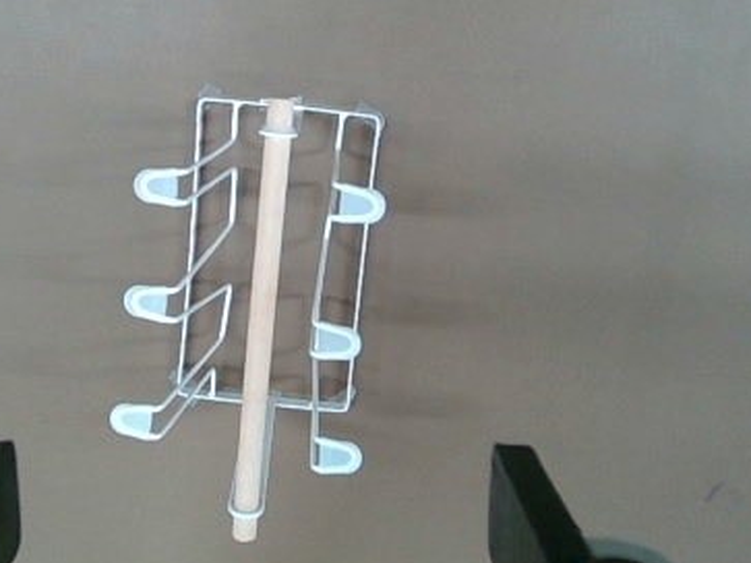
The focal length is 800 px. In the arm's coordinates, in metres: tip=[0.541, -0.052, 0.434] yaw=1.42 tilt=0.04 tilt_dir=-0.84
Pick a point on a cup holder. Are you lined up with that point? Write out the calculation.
Cup holder: pixel (259, 307)
Where the gripper would land: (306, 203)
Offset right in the image ≈ -0.021 m
Offset up in the image ≈ -0.031 m
Image right, in the arm's axes = (cos(yaw), sin(yaw)) = (cos(1.42), sin(1.42)) = (0.150, 0.989)
Image up, in the arm's axes = (-sin(yaw), cos(yaw)) = (-0.989, 0.150)
Move = offset right × image right + offset up × image up = -0.021 × (0.150, 0.989) + (-0.031) × (-0.989, 0.150) = (0.028, -0.025) m
Target = tip + move = (0.541, -0.052) + (0.028, -0.025) = (0.569, -0.077) m
Length of the move = √(0.028² + (-0.025)²) = 0.038 m
Lined up (within 0.02 m)? 0.038 ≥ 0.02, so no
